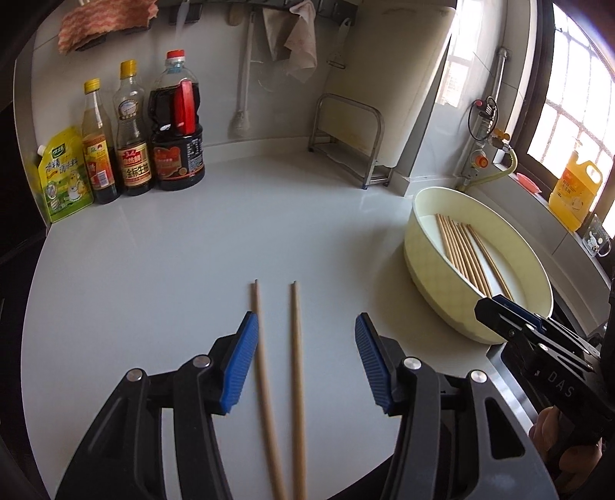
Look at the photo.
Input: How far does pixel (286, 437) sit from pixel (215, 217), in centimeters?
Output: 30.2 centimeters or so.
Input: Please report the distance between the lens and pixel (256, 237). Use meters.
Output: It's about 0.316 meters away.
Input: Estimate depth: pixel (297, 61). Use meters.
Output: It's roughly 0.333 meters from the lens.
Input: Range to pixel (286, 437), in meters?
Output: It's roughly 0.152 meters from the lens.
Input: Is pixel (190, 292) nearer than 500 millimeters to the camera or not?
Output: Yes.
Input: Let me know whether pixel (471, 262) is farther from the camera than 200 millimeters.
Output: Yes.
